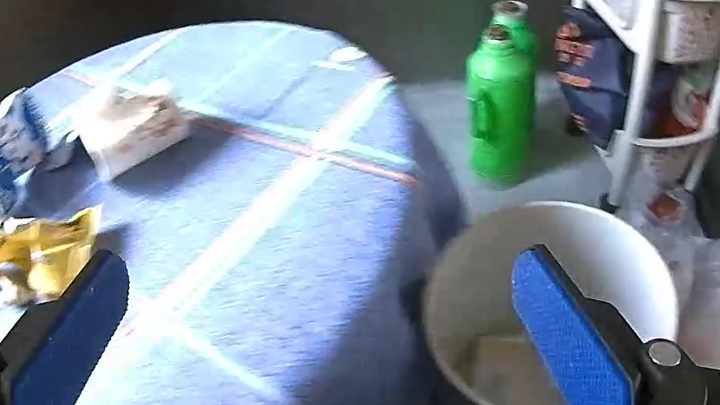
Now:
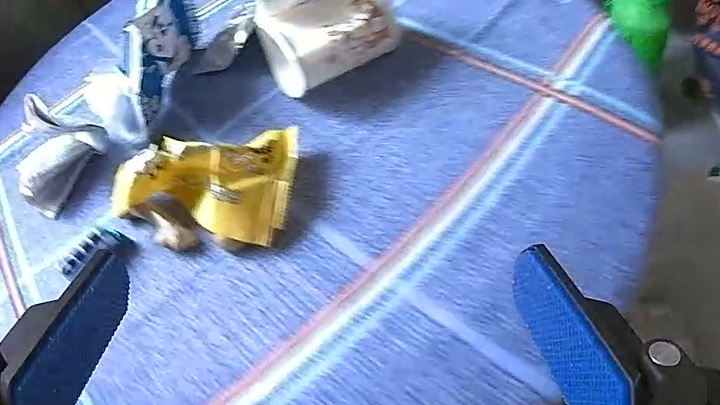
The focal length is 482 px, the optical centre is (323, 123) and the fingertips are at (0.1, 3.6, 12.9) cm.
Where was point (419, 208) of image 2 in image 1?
[189, 260]
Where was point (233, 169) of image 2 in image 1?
[50, 239]
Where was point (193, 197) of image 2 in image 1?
[27, 264]
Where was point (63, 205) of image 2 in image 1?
out of view
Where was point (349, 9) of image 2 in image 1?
[145, 105]
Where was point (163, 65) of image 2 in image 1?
[15, 165]
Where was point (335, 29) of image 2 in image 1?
[130, 123]
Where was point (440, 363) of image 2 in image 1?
[189, 379]
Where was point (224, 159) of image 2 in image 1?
[43, 232]
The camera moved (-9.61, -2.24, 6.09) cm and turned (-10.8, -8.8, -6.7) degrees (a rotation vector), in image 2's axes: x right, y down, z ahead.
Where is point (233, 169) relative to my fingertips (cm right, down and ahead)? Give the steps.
Match in image 1: (50, 239)
Lens distortion: too large to triangulate
Depth ≈ 25.0 cm
Right of the camera = (x − centre x) × depth ÷ focal length = (233 − 323) × 25.0 ÷ 482 = -4.7 cm
Down from the camera = (y − centre y) × depth ÷ focal length = (169 − 123) × 25.0 ÷ 482 = 2.4 cm
Offset = (right, down, depth) − fingertips = (-4.7, 2.4, 25.0) − (0.1, 3.6, 12.9) = (-4.8, -1.2, 12.1) cm
Between the fingers? no
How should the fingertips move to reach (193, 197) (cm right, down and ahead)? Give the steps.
Match in image 1: (27, 264)
Lens distortion: too large to triangulate
Depth ≈ 26.4 cm
Right of the camera ≈ -7.4 cm
Down from the camera ≈ 4.1 cm
Offset = (right, down, depth) − fingertips = (-7.4, 4.1, 26.4) − (0.1, 3.6, 12.9) = (-7.5, 0.5, 13.5) cm
Between the fingers? no
